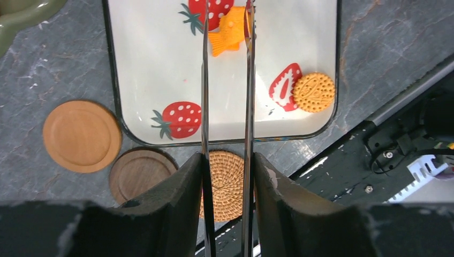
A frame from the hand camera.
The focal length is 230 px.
[request] If a horizontal line swept up the image from its bottom edge, which would it touch first, the orange cookie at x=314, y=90 or the orange fish-shaped cake?
[reply] the orange cookie
[request] Would you be wrong to say the dark wooden coaster at x=144, y=167 is in neither the centre nor the left of the picture?
[reply] yes
[request] The dark wooden coaster at x=144, y=167 gets reached by a sideways scan starting at the image centre if the scan goes which way, left or right?
[reply] left
[request] If you stood facing the lens, would the orange cookie be on your right compared to the orange fish-shaped cake?
[reply] no
[request] If the camera pans steadily, which direction, left or right, makes the orange cookie drop out of view soonest?
[reply] left
